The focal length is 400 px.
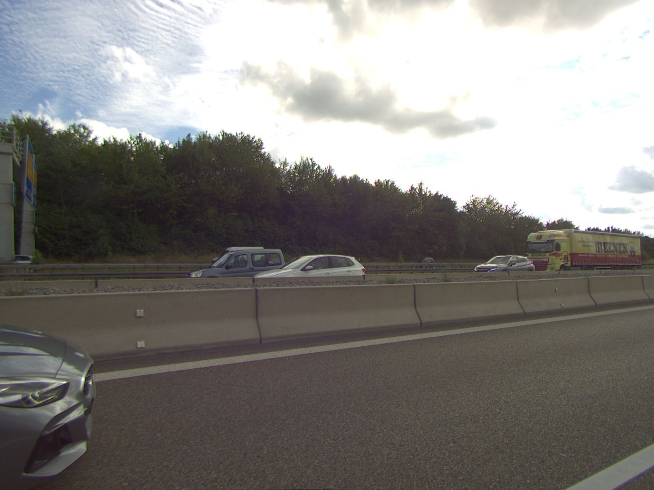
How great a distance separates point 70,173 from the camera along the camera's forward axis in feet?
141

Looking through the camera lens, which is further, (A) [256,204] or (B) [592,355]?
(A) [256,204]

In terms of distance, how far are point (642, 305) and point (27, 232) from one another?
43.9m

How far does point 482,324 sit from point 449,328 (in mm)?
969

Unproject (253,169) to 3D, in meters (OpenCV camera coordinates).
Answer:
(-9.75, -9.64, 52.89)

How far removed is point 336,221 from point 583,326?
53.4 metres

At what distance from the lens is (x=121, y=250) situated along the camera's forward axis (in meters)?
42.3

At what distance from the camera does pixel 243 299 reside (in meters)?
6.36

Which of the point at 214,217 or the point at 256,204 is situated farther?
the point at 256,204

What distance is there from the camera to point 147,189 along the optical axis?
4528 cm

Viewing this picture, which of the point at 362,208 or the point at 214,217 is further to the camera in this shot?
the point at 362,208

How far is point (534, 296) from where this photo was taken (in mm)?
10710

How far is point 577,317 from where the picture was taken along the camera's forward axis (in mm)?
9261

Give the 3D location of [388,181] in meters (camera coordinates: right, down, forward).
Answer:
(10.79, -10.85, 72.45)

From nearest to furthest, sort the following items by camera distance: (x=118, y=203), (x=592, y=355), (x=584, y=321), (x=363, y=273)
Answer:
(x=592, y=355) < (x=584, y=321) < (x=363, y=273) < (x=118, y=203)

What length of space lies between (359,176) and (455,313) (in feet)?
211

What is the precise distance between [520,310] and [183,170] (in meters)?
45.5

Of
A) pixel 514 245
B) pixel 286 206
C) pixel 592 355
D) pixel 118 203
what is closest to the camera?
pixel 592 355

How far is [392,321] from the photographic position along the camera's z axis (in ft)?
25.6

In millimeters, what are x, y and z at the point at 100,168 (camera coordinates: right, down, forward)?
(-25807, -8408, 44690)

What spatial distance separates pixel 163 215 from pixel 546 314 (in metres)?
49.3

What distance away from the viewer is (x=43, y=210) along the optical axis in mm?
40122

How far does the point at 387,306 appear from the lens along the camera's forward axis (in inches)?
314
